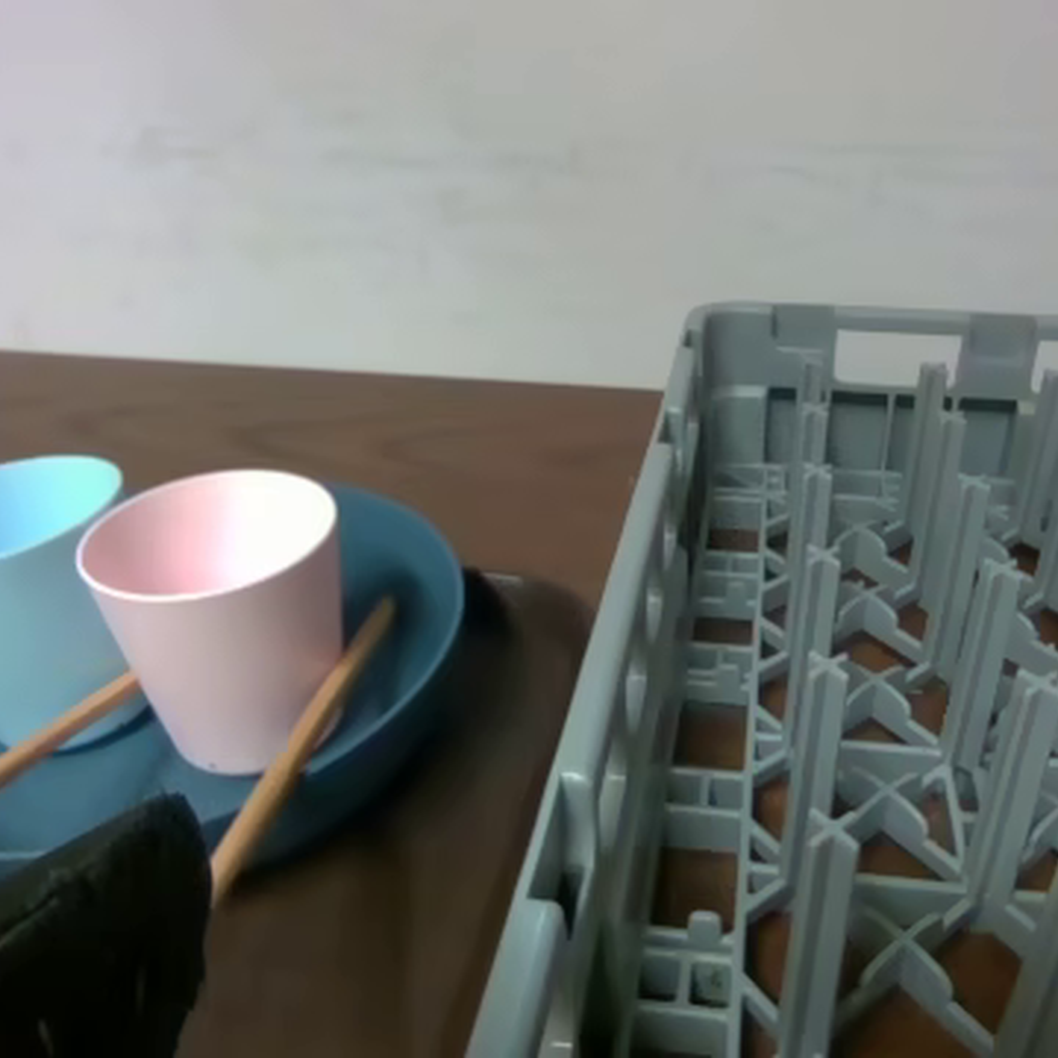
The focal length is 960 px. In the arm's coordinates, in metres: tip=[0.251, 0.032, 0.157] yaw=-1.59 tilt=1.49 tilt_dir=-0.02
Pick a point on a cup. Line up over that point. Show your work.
Cup: at (210, 556)
Spot straight below the gripper: below the image
Gap right in the image ≈ -0.154 m
Gap up in the image ≈ 0.210 m
Image right, in the arm's axes = (cos(yaw), sin(yaw)) = (cos(-1.59), sin(-1.59)) = (-0.019, -1.000)
Image up, in the arm's axes = (-sin(yaw), cos(yaw)) = (1.000, -0.019)
Move = gap right × image right + gap up × image up = -0.154 × (-0.019, -1.000) + 0.210 × (1.000, -0.019) = (0.213, 0.150) m
Goal = tip + move = (0.251, 0.032) + (0.213, 0.150) = (0.464, 0.182) m
Distance to move = √(0.213² + 0.150²) = 0.261 m
Lined up to begin with (within 0.02 m)? 0.261 ≥ 0.02, so no
